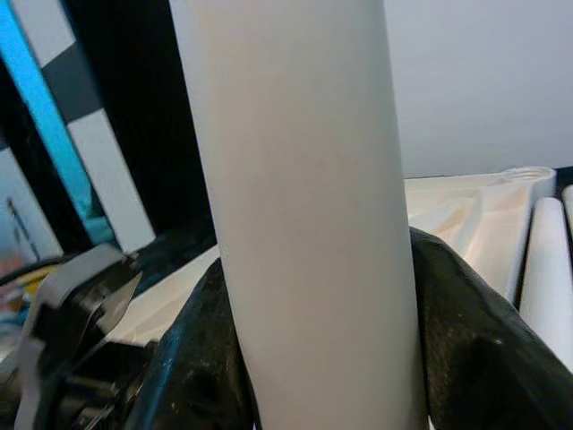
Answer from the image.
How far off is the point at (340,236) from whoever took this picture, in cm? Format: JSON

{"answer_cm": 5.7}

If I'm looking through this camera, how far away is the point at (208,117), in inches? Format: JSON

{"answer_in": 2.4}

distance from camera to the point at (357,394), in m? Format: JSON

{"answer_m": 0.060}

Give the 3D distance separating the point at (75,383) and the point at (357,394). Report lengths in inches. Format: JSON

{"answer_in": 5.6}

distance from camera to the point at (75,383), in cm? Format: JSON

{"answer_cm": 15.3}

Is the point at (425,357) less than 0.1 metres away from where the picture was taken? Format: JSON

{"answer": true}

